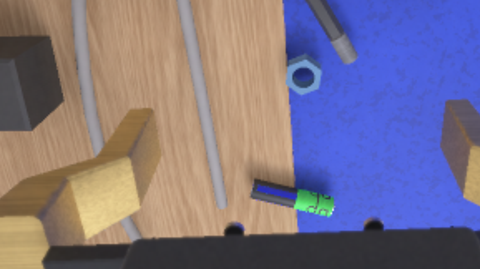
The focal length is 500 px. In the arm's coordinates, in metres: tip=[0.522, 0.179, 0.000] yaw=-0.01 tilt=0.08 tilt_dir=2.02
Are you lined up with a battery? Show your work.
Battery: pixel (291, 198)
Spot straight below the gripper: (304, 64)
Gap right in the image ≈ -0.008 m
Gap up in the image ≈ -0.070 m
Image right, in the arm's axes = (cos(yaw), sin(yaw)) = (cos(-0.01), sin(-0.01)) = (1.000, -0.010)
Image up, in the arm's axes = (-sin(yaw), cos(yaw)) = (0.010, 1.000)
Move = gap right × image right + gap up × image up = -0.008 × (1.000, -0.010) + (-0.070) × (0.010, 1.000) = (-0.009, -0.070) m
New position = tip + move = (0.522, 0.179) + (-0.009, -0.070) = (0.513, 0.109) m
Length of the move = √((-0.009)² + (-0.070)²) = 0.071 m
Lined up (within 0.02 m)? 0.071 ≥ 0.02, so no
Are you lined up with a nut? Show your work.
Nut: pixel (299, 83)
Spot straight below the gripper: (304, 64)
Gap right in the image ≈ -0.002 m
Gap up in the image ≈ -0.007 m
Image right, in the arm's axes = (cos(yaw), sin(yaw)) = (cos(-0.01), sin(-0.01)) = (1.000, -0.010)
Image up, in the arm's axes = (-sin(yaw), cos(yaw)) = (0.010, 1.000)
Move = gap right × image right + gap up × image up = -0.002 × (1.000, -0.010) + (-0.007) × (0.010, 1.000) = (-0.002, -0.007) m
New position = tip + move = (0.522, 0.179) + (-0.002, -0.007) = (0.520, 0.172) m
Length of the move = √((-0.002)² + (-0.007)²) = 0.007 m
Lined up (within 0.02 m)? 0.007 < 0.02, so yes
